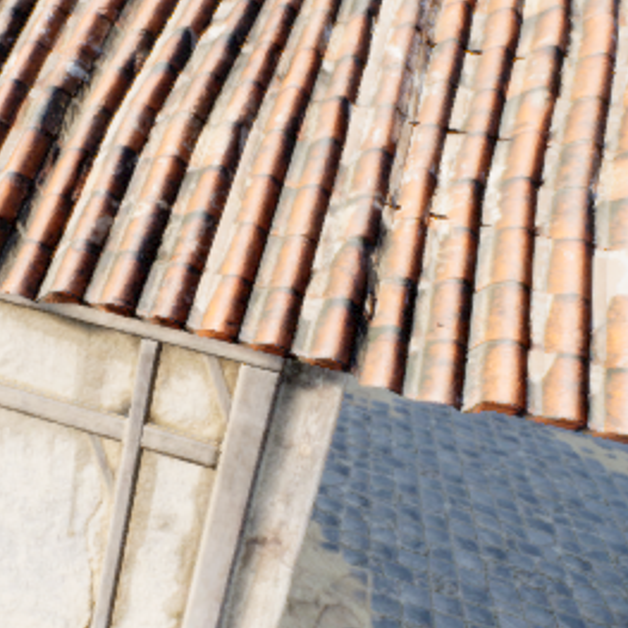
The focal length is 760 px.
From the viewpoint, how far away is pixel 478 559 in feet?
24.1

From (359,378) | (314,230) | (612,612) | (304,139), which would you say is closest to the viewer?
(359,378)

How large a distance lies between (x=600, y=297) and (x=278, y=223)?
1.10 metres

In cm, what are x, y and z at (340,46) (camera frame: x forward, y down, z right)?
(328, -110, 8)

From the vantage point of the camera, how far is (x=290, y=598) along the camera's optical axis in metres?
6.04

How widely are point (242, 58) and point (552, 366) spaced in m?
1.70

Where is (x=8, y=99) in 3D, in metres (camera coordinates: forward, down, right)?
(2.93, -0.88, -1.25)

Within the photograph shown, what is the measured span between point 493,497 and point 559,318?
20.2ft

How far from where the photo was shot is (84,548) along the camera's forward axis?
3067 mm

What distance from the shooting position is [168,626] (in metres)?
3.15

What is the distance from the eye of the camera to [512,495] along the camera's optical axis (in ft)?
28.6

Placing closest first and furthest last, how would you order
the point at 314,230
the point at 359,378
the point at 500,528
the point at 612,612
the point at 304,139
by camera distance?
the point at 359,378 → the point at 314,230 → the point at 304,139 → the point at 612,612 → the point at 500,528

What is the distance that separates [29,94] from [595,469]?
8607mm

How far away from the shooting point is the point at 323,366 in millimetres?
2685

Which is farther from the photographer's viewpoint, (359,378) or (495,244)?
(495,244)

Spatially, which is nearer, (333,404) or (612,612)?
(333,404)

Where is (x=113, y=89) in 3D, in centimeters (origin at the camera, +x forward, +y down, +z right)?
(305, -92, -83)

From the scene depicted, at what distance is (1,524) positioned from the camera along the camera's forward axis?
3.07m

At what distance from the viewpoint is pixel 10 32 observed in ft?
10.3

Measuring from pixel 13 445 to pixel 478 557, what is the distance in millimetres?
5406

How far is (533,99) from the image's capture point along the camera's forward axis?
319 centimetres

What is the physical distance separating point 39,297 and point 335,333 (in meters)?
1.05

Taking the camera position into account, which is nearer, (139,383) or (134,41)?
(139,383)
